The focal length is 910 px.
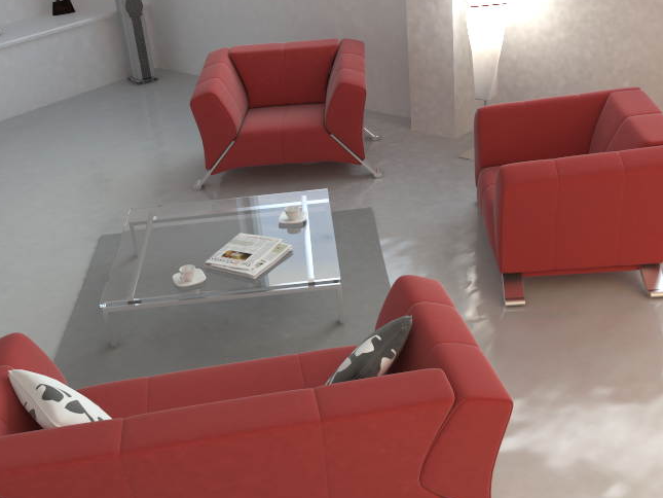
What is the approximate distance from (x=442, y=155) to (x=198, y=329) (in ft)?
8.35

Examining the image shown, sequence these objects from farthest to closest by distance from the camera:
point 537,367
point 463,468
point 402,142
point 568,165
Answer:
point 402,142
point 568,165
point 537,367
point 463,468

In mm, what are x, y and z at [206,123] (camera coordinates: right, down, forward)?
(-821, -817, 5979)

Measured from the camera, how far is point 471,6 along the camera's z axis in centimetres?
578

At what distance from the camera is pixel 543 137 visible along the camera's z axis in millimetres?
5146

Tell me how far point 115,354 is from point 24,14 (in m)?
5.20

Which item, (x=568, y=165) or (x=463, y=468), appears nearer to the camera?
(x=463, y=468)

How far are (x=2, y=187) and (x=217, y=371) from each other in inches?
145

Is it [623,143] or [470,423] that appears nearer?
[470,423]

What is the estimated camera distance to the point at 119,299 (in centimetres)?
436

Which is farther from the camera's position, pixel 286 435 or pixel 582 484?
pixel 582 484

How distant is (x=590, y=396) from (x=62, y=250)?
3.28 meters

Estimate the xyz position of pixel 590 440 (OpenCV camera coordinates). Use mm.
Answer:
(1032, 763, 3619)

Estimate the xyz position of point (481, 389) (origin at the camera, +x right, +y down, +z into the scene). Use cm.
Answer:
(46, 43, 279)

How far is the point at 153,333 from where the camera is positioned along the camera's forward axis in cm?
460

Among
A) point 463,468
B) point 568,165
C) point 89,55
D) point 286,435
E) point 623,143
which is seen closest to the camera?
point 286,435

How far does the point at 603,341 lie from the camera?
13.9 ft

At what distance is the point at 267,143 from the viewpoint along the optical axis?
6.02 meters

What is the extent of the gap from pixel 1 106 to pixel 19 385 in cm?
546

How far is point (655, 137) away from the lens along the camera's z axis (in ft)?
14.6

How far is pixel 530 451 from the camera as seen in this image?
3.60m

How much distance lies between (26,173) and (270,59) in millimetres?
2017

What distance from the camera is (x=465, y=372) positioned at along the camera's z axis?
287 centimetres
